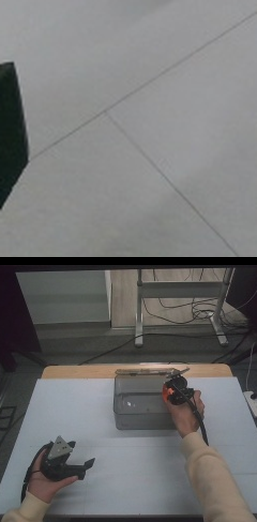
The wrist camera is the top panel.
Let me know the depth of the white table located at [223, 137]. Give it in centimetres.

around 16.8 centimetres

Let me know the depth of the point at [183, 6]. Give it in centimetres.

around 20.5 centimetres

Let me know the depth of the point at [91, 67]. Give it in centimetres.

around 18.9 centimetres

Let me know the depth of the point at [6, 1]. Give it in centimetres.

around 21.2 centimetres

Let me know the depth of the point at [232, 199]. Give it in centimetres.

around 15.4 centimetres

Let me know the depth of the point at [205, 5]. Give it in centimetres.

around 20.5 centimetres

